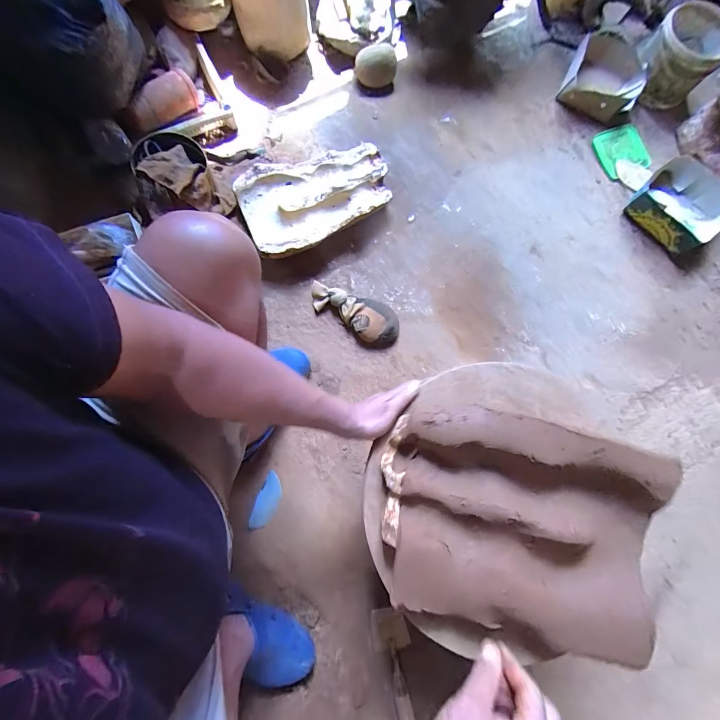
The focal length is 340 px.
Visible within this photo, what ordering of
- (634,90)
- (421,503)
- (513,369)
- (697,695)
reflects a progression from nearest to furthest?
1. (421,503)
2. (513,369)
3. (697,695)
4. (634,90)

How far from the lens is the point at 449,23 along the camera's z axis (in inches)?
33.26

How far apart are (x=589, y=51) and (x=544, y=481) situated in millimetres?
1130

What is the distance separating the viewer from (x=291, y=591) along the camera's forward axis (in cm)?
71.8

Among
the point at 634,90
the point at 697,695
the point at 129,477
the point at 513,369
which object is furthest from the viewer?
the point at 634,90

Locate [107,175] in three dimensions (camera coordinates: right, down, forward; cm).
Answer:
(-57.0, -41.7, 78.0)

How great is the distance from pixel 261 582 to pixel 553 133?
1.310 m

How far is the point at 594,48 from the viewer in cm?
91.4

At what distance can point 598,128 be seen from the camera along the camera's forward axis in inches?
35.89

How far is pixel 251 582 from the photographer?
721mm

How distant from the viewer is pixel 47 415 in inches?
7.66

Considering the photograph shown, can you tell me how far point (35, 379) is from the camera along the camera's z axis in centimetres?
18.9

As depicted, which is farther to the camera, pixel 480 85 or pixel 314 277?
pixel 480 85

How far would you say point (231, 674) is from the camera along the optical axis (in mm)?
541

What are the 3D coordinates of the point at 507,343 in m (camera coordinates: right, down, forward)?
(0.351, -0.040, 0.823)

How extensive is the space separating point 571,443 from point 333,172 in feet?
2.516

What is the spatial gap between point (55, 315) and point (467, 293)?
2.544 ft

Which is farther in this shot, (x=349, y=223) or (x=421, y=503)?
(x=349, y=223)

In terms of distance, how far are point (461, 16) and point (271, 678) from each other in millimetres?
1486

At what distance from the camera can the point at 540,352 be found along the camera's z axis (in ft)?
2.696

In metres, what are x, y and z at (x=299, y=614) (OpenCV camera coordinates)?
(-0.124, 0.519, 0.704)

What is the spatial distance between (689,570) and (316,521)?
0.818 metres

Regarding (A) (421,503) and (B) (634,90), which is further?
(B) (634,90)
